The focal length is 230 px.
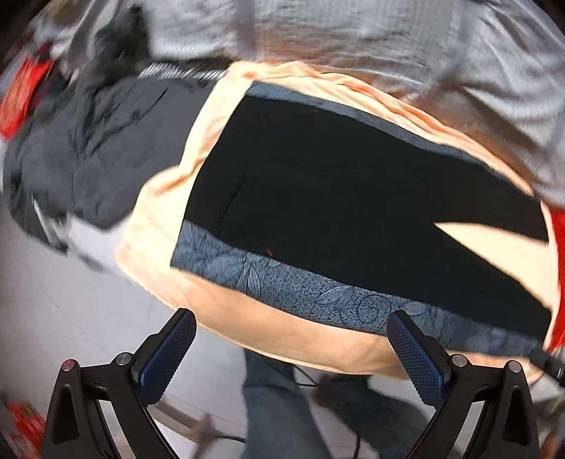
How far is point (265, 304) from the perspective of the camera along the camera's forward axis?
299mm

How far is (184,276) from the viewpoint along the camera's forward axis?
1.017 feet

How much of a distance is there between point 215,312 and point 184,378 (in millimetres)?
698

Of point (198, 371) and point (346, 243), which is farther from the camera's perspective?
point (198, 371)

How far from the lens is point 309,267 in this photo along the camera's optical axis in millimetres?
292

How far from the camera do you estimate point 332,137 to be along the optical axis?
1.153 ft

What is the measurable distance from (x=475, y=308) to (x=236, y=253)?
15.71 inches

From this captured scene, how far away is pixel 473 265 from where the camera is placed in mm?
285

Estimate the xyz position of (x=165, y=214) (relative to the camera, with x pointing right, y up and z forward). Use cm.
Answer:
(-18.2, 2.5, 32.2)

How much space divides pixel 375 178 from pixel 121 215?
428 millimetres

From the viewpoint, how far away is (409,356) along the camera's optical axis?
7.6 centimetres

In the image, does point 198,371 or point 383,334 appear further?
point 198,371

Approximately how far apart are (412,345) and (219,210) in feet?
0.92

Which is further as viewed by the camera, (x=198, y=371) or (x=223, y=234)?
(x=198, y=371)

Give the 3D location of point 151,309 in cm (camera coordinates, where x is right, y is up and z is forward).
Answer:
(-55.3, -32.6, 79.7)

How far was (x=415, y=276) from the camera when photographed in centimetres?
28.4

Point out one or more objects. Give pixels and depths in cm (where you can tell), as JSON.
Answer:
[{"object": "peach blanket", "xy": [299, 336], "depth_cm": 30.7}, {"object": "grey jacket", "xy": [84, 154]}]

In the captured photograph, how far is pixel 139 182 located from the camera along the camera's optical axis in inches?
12.88
